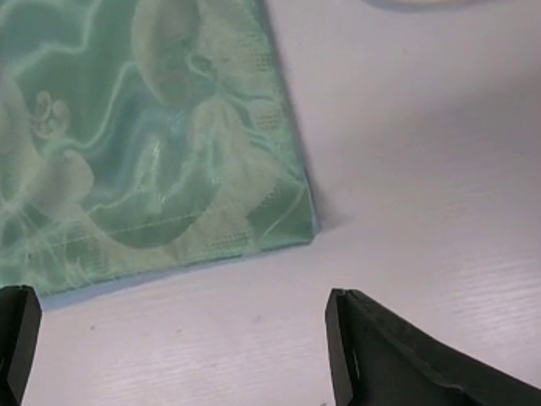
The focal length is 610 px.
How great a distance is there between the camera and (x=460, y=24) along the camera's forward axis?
0.296 metres

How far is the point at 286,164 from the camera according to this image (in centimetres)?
31.4

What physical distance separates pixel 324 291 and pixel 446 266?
0.064m

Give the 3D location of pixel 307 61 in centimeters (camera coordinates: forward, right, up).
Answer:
(30.6, 1.7, 6.9)

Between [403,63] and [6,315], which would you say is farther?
[403,63]

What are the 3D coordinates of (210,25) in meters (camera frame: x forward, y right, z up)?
(0.304, -0.030, 0.088)

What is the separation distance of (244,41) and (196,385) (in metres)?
0.194

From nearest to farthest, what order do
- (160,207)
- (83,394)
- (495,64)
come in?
(495,64) < (160,207) < (83,394)

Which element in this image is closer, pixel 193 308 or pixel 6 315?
pixel 6 315

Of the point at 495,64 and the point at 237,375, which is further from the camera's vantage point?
the point at 237,375

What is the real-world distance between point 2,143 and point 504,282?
0.276 metres

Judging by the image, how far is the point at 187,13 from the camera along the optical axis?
0.303 m

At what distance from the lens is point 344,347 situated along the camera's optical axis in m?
0.141

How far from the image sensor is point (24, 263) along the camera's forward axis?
33.5cm

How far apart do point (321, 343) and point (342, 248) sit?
56 millimetres

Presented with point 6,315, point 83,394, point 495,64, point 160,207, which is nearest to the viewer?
point 6,315

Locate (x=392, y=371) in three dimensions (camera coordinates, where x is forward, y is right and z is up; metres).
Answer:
(0.108, 0.021, -0.029)

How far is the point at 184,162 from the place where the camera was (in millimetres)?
320

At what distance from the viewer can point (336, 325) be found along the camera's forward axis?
0.151m

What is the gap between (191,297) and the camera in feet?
1.115

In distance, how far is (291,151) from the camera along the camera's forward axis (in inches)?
12.25

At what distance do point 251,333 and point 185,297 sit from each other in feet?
0.137

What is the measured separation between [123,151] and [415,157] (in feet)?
0.491
